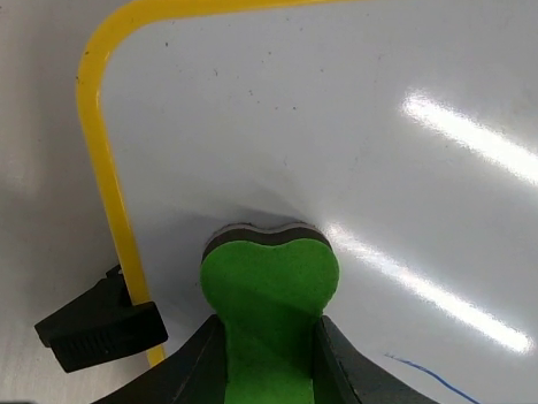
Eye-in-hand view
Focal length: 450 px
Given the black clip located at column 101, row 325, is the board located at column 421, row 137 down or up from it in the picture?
Up
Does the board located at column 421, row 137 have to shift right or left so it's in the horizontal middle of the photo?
Left
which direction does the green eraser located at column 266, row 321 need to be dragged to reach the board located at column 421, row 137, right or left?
Right
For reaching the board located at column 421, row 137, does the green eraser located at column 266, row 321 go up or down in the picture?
Up
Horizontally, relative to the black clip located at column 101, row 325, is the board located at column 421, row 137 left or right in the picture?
Right
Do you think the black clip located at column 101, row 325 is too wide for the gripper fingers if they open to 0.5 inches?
Yes
